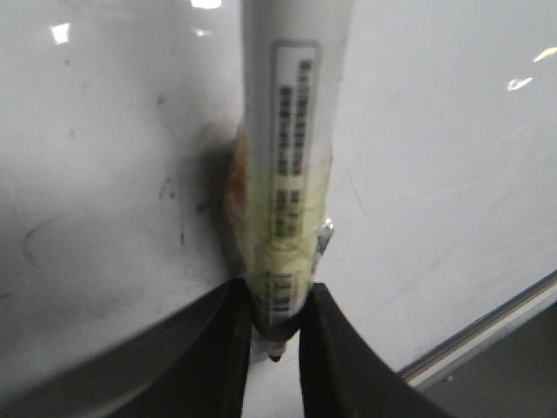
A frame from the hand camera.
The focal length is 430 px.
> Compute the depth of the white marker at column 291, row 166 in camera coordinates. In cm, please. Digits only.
6.7
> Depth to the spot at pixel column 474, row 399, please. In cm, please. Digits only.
20.1
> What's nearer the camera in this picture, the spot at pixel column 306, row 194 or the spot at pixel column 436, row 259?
spot at pixel column 306, row 194
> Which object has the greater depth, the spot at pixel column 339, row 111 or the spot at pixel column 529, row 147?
spot at pixel column 529, row 147
